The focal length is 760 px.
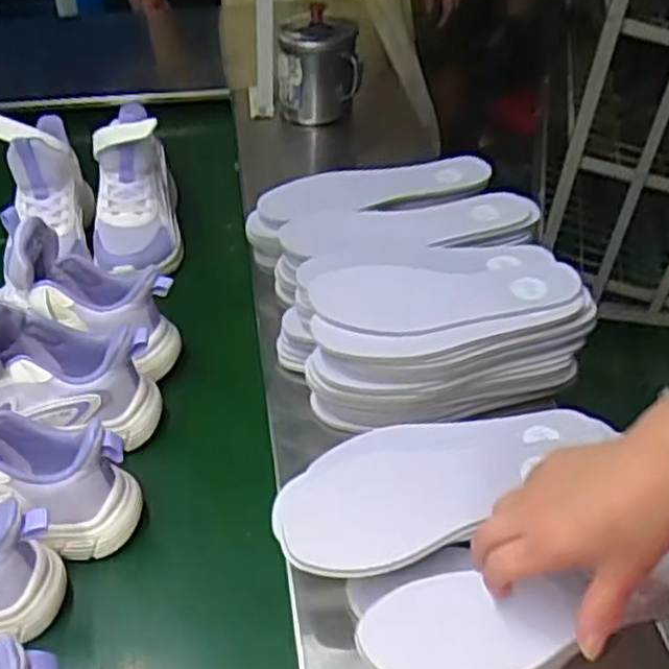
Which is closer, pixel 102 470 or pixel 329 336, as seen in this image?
pixel 102 470

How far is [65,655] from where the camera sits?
480 millimetres

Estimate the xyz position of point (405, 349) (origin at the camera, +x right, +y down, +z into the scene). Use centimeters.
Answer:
(5.2, 1.3, 59.0)

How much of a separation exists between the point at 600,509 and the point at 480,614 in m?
0.105

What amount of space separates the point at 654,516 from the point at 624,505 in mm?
15

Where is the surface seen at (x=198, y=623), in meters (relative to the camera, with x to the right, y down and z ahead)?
(-0.099, 0.213, 0.531)

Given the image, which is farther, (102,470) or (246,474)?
(246,474)

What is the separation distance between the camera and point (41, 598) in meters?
0.484

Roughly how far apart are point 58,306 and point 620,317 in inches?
56.23

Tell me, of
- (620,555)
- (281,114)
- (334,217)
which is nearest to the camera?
(620,555)

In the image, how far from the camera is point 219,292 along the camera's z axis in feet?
2.637

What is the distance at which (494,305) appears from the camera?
2.051ft

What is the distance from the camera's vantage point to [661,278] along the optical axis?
1738 mm

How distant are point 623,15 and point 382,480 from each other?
1199 millimetres

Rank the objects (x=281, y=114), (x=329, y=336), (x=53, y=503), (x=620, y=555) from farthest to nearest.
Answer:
(x=281, y=114), (x=329, y=336), (x=53, y=503), (x=620, y=555)

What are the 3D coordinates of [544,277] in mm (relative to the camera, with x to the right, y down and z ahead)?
(163, -41, 647)

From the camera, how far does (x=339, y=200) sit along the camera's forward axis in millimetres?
800

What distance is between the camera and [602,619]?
0.409m

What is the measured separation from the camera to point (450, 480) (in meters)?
0.501

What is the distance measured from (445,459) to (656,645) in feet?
0.764

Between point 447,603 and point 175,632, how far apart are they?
20.0 cm

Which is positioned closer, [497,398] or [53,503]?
[53,503]

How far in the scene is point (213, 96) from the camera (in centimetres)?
119.5
